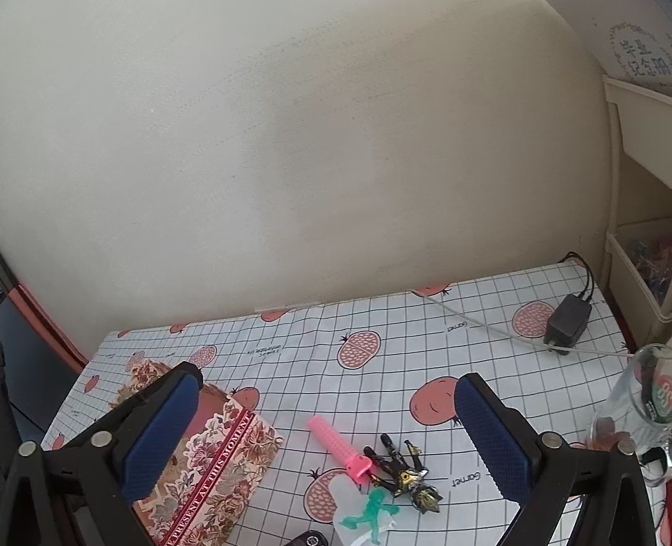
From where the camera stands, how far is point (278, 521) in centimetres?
26.0

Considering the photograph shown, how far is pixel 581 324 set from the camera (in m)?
0.28

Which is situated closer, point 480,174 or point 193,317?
point 480,174

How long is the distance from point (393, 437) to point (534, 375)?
0.18 meters

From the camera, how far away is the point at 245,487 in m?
0.29

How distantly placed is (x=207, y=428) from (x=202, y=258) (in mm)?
414

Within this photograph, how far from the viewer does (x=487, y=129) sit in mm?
365

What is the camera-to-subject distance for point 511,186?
40.7cm

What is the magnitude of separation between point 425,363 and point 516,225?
27.6 cm

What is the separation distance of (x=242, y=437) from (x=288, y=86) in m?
0.46

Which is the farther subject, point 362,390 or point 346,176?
point 346,176

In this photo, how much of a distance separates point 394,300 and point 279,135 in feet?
1.02

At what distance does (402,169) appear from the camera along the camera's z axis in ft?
1.41

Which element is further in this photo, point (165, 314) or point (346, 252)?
point (165, 314)

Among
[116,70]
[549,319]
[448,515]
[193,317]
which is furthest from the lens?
[193,317]

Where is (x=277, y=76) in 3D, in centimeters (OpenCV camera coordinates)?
(-8.0, -28.3, 37.1)

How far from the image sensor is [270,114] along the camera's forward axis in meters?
0.41

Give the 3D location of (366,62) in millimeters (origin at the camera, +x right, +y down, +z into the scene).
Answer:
(43, -282, 343)

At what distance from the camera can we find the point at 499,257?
1.588 feet

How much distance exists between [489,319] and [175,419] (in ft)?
1.32

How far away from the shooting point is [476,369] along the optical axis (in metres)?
0.34

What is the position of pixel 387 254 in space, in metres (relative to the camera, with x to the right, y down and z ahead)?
(0.089, -0.031, 0.525)

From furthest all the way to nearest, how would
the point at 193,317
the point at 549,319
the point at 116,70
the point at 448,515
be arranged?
1. the point at 193,317
2. the point at 116,70
3. the point at 549,319
4. the point at 448,515
